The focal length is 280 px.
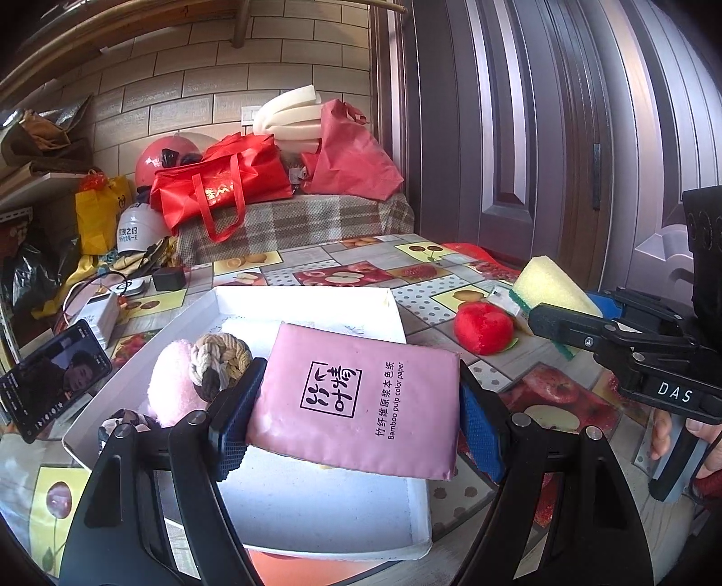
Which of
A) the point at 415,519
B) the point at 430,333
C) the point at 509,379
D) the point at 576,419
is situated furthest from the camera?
the point at 430,333

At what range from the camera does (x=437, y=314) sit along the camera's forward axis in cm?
37.5

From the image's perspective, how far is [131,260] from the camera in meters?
0.637

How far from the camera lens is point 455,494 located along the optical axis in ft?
0.458

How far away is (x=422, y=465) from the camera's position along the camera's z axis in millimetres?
75

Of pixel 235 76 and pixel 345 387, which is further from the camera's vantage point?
pixel 235 76

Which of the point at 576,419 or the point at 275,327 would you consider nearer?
the point at 576,419

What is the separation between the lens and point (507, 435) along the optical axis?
2.56 inches

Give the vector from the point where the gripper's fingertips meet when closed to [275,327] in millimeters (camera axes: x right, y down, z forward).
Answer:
(-102, 6, 206)

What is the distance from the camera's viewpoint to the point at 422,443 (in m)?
0.078

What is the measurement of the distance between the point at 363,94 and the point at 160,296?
3.750 ft

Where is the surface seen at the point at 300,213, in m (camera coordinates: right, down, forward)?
(-0.164, -0.236, 0.773)

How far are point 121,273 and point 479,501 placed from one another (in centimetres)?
95.3

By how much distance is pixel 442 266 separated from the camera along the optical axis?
22.12 inches

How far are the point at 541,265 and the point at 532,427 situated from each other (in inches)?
3.96

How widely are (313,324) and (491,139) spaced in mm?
842

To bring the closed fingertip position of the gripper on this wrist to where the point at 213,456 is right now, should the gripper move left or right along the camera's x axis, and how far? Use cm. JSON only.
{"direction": "left", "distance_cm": 4.1}

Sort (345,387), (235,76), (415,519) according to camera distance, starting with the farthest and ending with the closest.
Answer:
(235,76), (415,519), (345,387)

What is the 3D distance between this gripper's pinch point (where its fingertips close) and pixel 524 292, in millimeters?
102

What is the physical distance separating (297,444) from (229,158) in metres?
0.785

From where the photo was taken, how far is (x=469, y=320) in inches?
10.76

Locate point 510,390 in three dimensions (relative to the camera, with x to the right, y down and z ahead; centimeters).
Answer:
(14.7, 9.1, 22.5)

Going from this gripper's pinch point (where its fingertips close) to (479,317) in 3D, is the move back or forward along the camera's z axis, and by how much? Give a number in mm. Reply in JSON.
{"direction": "forward", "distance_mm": 138}

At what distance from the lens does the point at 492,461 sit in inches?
2.47

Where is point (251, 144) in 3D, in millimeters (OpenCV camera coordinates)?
(-304, -437, 677)

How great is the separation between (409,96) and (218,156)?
0.668 metres

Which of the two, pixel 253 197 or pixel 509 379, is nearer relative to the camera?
pixel 509 379
